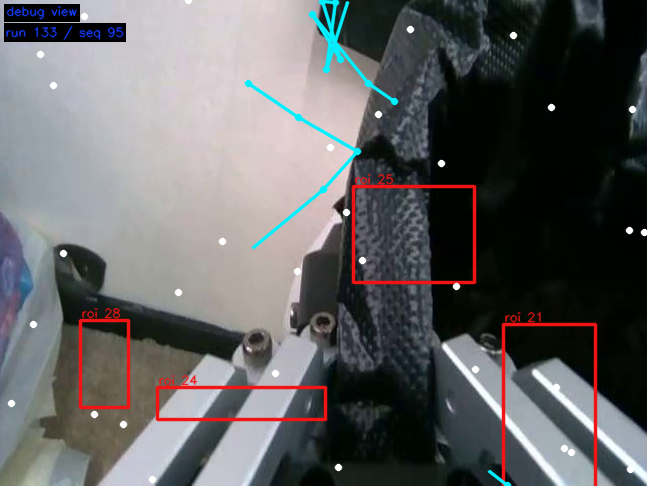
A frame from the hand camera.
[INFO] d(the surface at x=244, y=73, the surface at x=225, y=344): 12 in
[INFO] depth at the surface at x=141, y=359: 19 in
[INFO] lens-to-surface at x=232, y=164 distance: 15 in
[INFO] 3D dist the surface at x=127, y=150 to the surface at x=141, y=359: 9 in
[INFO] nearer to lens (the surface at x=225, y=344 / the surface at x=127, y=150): the surface at x=127, y=150
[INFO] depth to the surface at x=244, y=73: 13 in
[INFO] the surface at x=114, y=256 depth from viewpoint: 17 in
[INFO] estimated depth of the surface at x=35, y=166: 15 in
